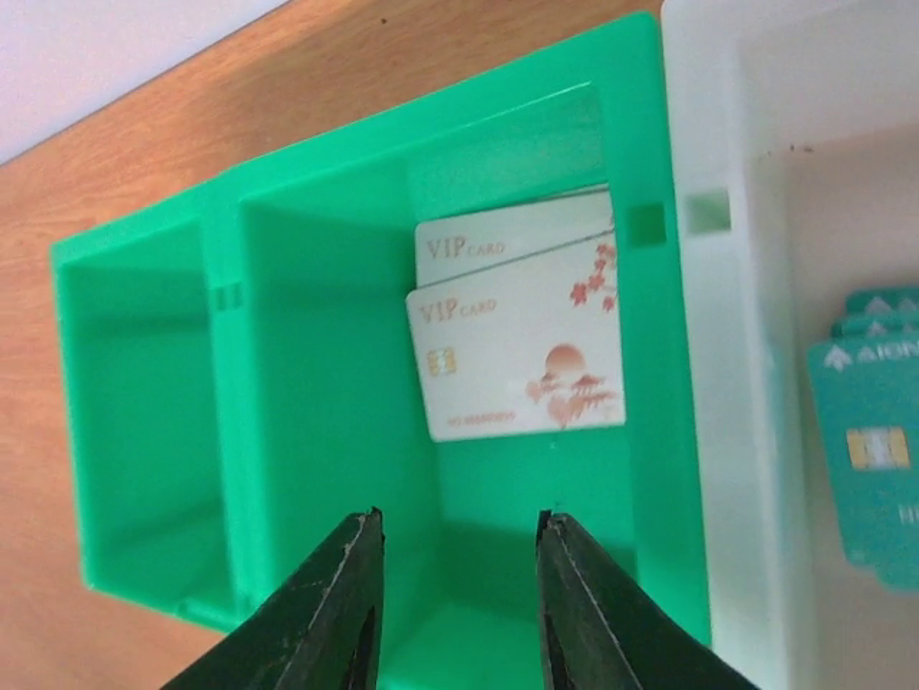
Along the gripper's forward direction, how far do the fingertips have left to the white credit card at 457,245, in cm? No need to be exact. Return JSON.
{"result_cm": 12}
